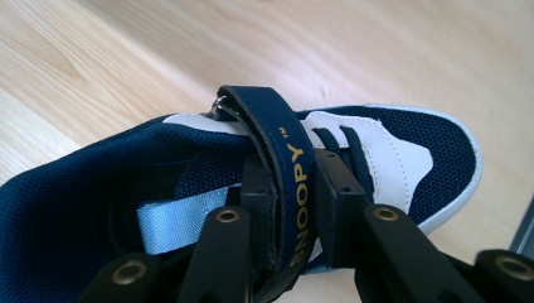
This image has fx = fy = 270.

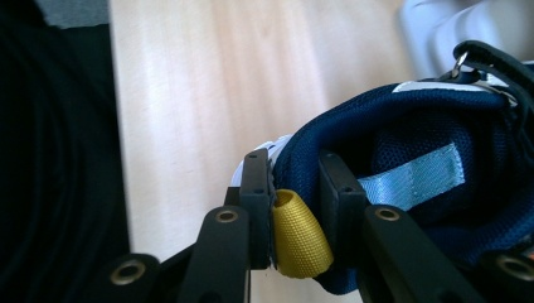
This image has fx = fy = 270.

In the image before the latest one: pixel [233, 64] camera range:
215 millimetres.
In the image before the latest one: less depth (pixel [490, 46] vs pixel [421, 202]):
Pixel [421, 202].
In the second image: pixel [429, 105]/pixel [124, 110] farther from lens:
Pixel [124, 110].
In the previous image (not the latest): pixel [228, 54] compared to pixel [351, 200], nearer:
Pixel [351, 200].
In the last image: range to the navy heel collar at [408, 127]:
98 millimetres.
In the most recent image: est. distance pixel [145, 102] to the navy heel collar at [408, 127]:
187 millimetres.
